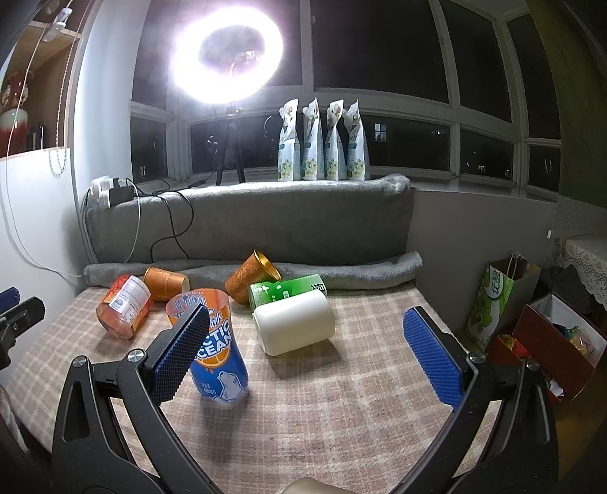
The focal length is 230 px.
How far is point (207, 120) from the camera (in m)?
1.053
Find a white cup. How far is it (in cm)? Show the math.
Pixel: (298, 321)
Edge pixels: (258, 333), (332, 310)
Size in the image = sqrt((332 - 258)^2 + (333 - 310)^2) = 77 px
Physical size ≈ 9.7 cm
Depth = focal length * physical size / size in the image = 230 * 9.7 / 77 = 29.0 cm
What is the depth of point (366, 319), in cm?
35.5
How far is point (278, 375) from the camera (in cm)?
25.8
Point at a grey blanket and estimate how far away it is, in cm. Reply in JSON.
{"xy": [389, 273], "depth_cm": 42.1}
